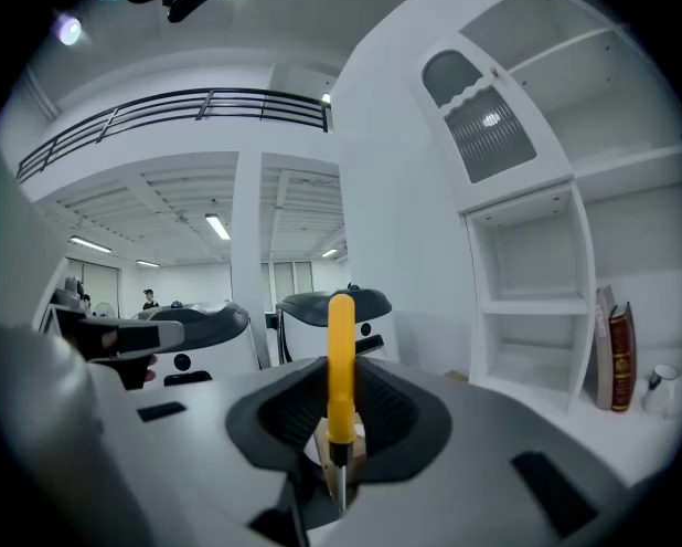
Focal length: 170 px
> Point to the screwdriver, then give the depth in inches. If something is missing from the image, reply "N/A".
<342, 368>, 4.0 inches
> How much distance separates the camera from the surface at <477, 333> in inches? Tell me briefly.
14.2 inches, roughly.
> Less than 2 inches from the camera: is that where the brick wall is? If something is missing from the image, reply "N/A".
N/A
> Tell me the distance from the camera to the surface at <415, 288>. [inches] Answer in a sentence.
It's roughly 33.9 inches from the lens.
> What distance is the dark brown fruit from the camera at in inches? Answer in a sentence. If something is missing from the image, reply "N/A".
N/A
